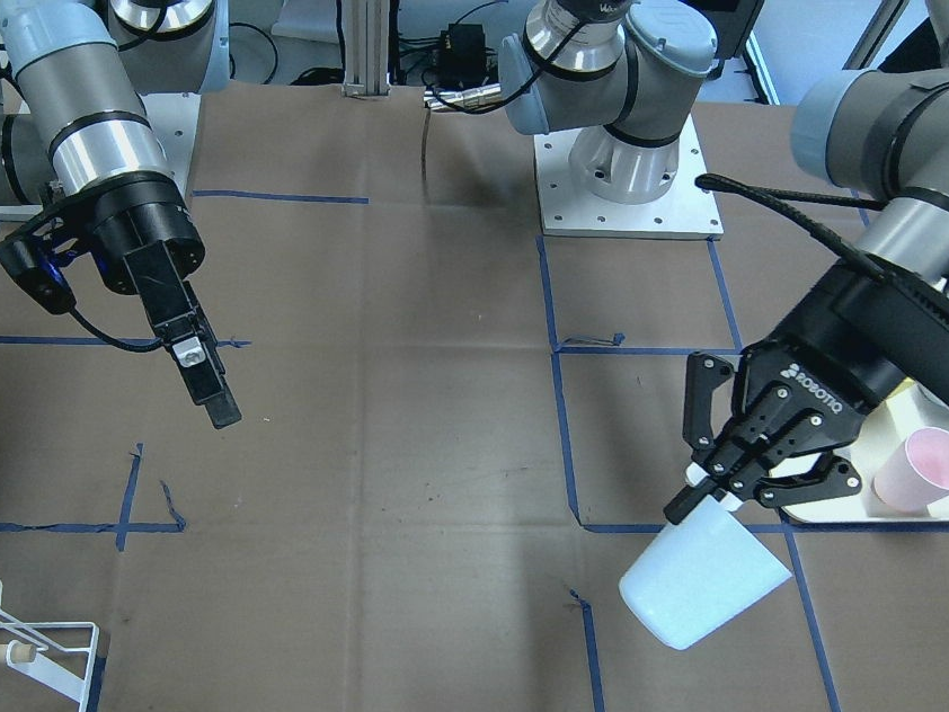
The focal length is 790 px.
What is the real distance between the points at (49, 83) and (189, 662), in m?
0.53
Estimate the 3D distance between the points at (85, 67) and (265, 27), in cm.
198.5
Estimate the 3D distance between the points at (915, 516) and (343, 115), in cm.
91.7
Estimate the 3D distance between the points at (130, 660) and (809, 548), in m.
0.73
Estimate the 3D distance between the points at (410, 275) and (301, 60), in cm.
153.7
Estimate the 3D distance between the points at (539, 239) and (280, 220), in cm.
35.4
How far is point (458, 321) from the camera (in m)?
1.00
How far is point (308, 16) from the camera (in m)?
2.32
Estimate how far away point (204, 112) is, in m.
1.16
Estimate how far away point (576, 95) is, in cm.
93.0
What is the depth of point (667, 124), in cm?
100.7
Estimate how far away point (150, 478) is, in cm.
86.8
